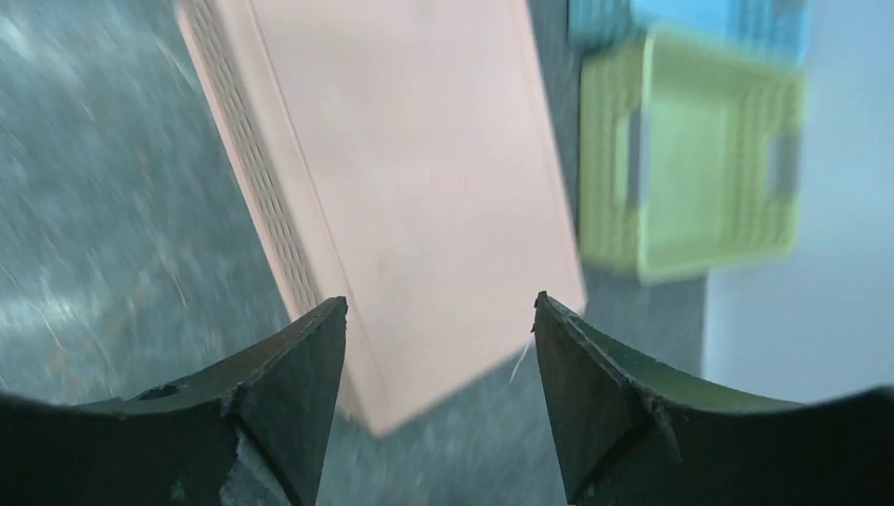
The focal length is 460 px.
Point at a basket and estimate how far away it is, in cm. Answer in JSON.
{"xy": [691, 105], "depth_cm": 53.6}
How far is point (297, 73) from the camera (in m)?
0.23
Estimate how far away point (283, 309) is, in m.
0.32
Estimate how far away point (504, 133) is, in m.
0.30
